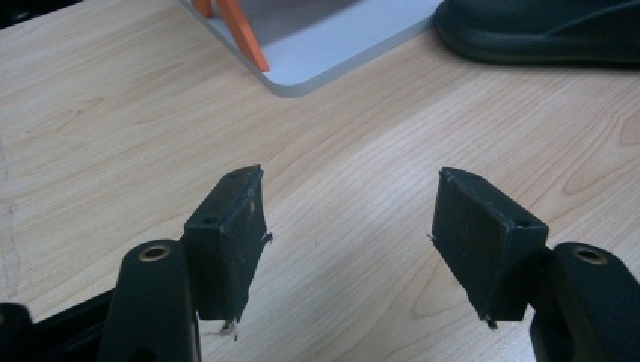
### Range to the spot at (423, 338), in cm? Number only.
15.0

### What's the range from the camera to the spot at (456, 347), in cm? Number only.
14.6

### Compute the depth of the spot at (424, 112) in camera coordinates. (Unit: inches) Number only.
9.1

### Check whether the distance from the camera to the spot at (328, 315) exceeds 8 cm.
Yes.

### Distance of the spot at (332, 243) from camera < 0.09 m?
No.

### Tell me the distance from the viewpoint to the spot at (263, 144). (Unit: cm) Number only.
22.8

